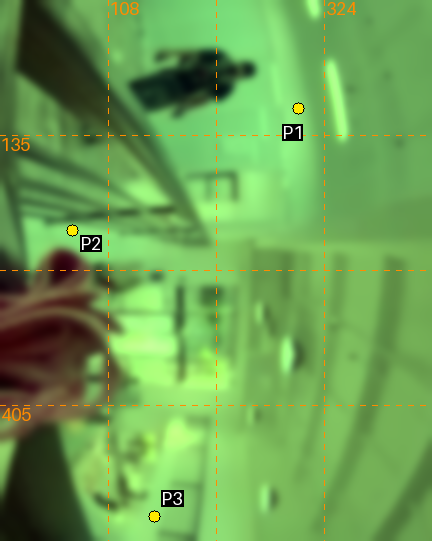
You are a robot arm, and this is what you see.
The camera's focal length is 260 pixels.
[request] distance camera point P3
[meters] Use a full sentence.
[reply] By my estimate, point P3 is 3.95 meters from the camera.
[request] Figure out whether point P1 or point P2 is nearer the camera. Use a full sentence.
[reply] Of point P2 and point P1, the shallower in depth is point P2.
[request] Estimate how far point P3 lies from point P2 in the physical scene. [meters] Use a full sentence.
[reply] The 3D distance between point P2 and point P3 comes to 6.16 meters.
